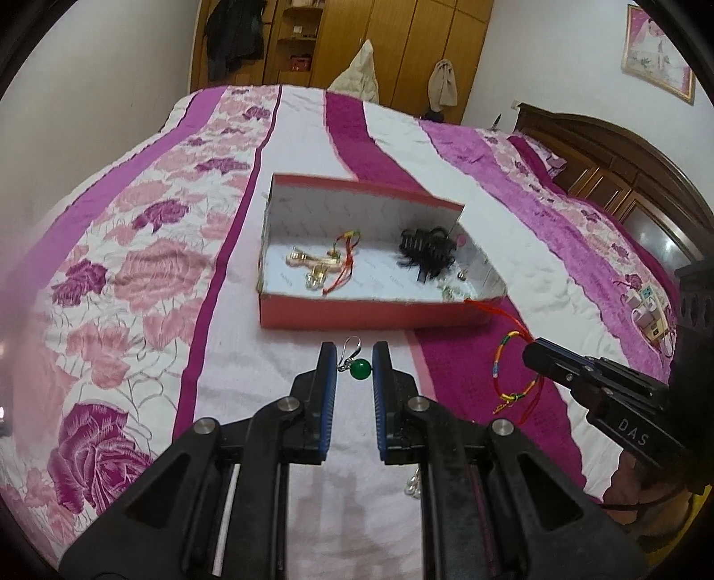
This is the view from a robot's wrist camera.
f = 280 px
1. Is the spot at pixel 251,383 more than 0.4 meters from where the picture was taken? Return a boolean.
false
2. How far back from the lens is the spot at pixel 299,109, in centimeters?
93.9 centimeters
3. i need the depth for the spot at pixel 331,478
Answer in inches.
6.3 inches
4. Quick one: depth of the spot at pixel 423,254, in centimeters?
36.2 centimeters
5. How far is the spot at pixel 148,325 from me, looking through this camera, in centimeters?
20.8 centimeters
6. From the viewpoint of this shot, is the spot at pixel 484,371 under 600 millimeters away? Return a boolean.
true
